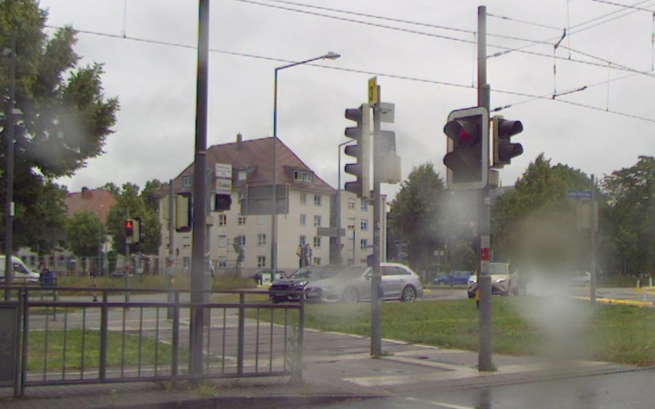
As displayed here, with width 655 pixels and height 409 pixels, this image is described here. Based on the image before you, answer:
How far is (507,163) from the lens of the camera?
1003cm

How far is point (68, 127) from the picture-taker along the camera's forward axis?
30.3m

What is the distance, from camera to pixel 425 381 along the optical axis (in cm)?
878

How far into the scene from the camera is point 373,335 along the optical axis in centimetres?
1446

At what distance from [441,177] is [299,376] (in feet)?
10.4

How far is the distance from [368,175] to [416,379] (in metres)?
4.35

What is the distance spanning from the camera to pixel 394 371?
31.4 feet

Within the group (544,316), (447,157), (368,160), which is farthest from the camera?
(544,316)

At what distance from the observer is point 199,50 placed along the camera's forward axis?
833 cm

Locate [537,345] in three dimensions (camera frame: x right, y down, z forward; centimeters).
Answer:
(317, 204, 1183)

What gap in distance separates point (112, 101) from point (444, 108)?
21607mm

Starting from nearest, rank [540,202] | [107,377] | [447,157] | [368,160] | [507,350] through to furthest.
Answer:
[107,377]
[447,157]
[507,350]
[368,160]
[540,202]

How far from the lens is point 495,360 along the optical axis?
10291 millimetres

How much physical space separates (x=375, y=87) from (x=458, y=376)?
4915 mm

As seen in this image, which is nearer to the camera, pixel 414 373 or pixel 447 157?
pixel 414 373

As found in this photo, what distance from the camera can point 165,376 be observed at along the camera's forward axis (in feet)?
25.6

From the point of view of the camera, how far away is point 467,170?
33.0 feet

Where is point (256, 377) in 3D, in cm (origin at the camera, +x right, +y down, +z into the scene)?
(-74, 173, 827)

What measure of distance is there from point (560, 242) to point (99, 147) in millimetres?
55271

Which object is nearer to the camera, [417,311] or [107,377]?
[107,377]

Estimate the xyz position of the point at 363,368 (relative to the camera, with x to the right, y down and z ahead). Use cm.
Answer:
(45, 193, 971)

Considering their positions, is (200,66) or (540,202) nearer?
(200,66)

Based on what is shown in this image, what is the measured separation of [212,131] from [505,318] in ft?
25.6
